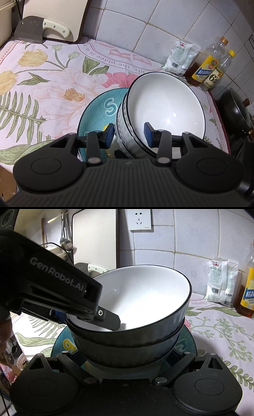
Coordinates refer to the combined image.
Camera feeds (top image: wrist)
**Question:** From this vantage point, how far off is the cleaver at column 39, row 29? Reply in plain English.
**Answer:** Along the camera's viewing axis, the cleaver at column 39, row 29 is 253 mm out.

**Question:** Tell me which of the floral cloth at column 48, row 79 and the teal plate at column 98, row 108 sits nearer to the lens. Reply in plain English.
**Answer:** In the depth comparison of the floral cloth at column 48, row 79 and the teal plate at column 98, row 108, the closer one is the teal plate.

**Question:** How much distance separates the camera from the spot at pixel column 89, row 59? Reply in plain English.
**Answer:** The photo places the spot at pixel column 89, row 59 at a depth of 317 mm.

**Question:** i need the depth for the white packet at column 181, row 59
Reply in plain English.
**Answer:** The range from the camera to the white packet at column 181, row 59 is 391 mm.

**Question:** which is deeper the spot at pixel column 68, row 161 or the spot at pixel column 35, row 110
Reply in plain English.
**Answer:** In this photo, of the spot at pixel column 68, row 161 and the spot at pixel column 35, row 110, the more distant one is the spot at pixel column 35, row 110.

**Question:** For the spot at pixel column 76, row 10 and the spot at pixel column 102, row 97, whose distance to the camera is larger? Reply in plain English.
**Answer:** Ranking the spot at pixel column 76, row 10 and the spot at pixel column 102, row 97 by depth, the farther comes out as the spot at pixel column 76, row 10.

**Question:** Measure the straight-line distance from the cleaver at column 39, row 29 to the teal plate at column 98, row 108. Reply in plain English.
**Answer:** Taking depth into account, the cleaver at column 39, row 29 and the teal plate at column 98, row 108 are 342 mm apart.

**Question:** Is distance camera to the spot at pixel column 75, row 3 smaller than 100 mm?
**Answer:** No

